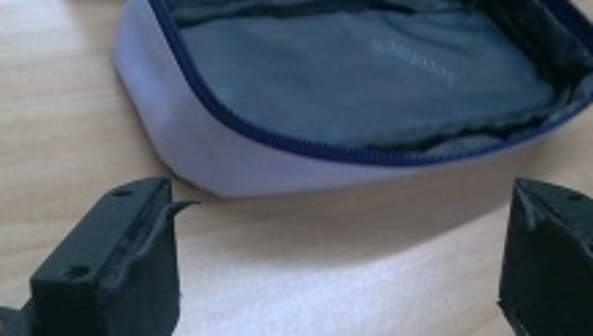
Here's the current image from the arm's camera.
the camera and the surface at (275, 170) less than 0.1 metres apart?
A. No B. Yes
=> A
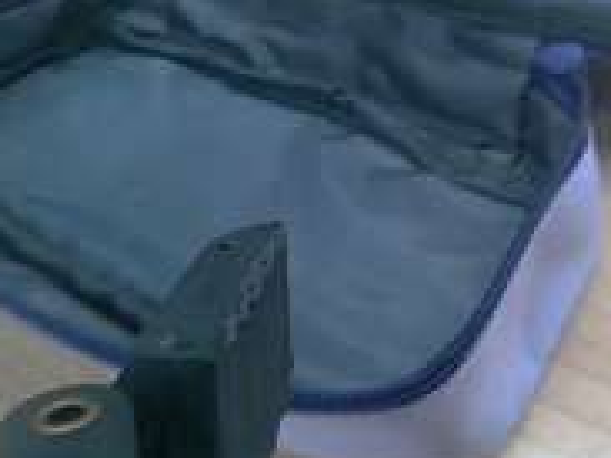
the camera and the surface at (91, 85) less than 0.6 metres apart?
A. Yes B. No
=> A
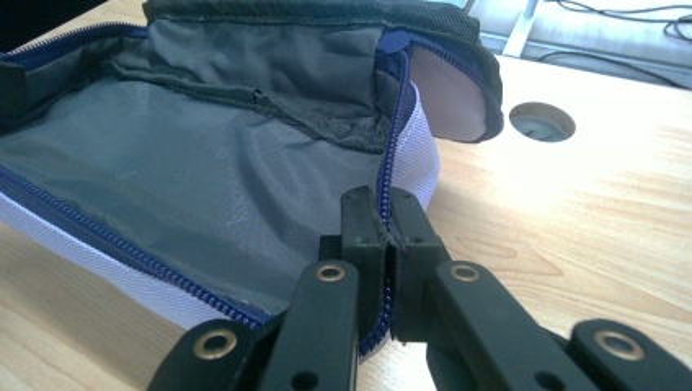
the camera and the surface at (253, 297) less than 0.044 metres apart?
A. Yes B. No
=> B
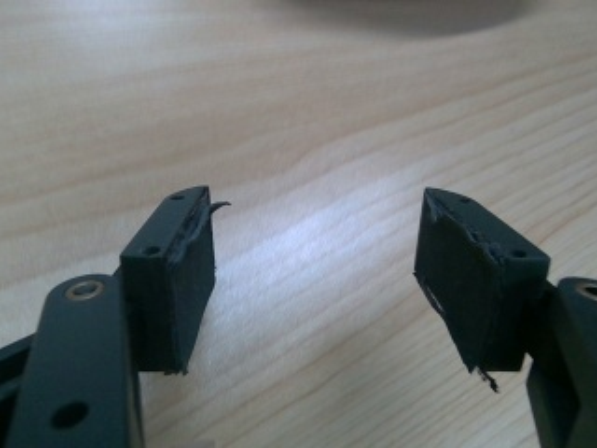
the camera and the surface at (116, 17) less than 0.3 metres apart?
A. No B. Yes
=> B
